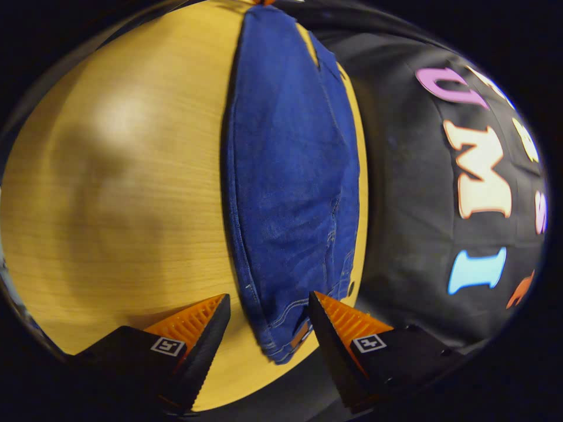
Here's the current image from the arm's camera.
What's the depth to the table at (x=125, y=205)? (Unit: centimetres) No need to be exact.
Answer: roughly 7 centimetres
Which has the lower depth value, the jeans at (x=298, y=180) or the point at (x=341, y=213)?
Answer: the jeans at (x=298, y=180)
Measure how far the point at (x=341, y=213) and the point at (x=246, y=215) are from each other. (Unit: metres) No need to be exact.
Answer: roughly 0.24 metres
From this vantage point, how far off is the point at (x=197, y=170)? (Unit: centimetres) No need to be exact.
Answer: roughly 11 centimetres
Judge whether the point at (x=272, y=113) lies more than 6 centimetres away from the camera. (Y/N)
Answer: Y
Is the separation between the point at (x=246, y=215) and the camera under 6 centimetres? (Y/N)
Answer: N
